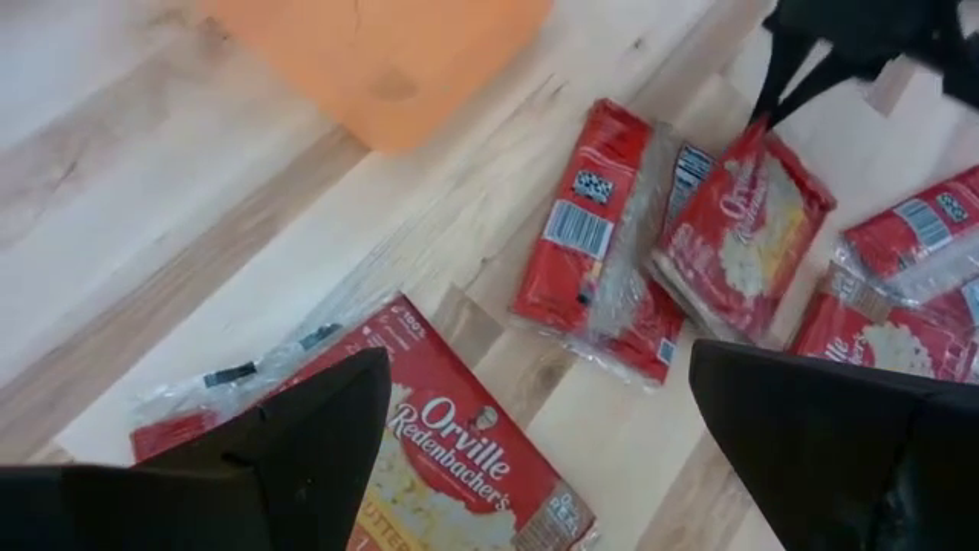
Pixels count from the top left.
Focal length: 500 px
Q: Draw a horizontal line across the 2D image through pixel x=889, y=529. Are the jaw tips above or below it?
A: In the 2D image, the jaw tips are above pixel x=889, y=529.
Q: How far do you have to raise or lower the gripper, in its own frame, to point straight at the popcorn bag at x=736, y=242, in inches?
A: Move 1.3 in down.
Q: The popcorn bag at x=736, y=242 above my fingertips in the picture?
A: Yes.
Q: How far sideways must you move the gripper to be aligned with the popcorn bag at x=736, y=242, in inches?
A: It's 6.0 in right.
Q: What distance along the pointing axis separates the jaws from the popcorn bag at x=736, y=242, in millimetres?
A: Around 222 mm forward.
